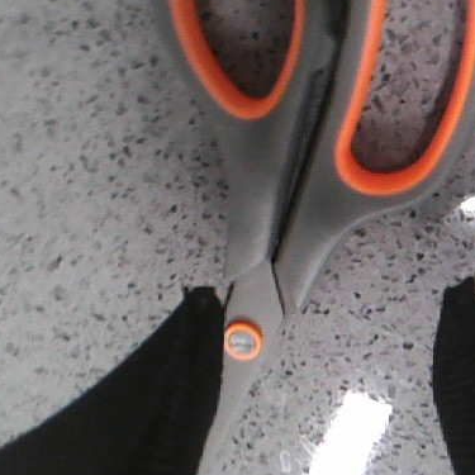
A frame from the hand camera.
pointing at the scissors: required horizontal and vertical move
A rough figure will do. 1 cm to the left, 1 cm up.
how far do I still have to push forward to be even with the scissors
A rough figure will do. Around 4 cm.
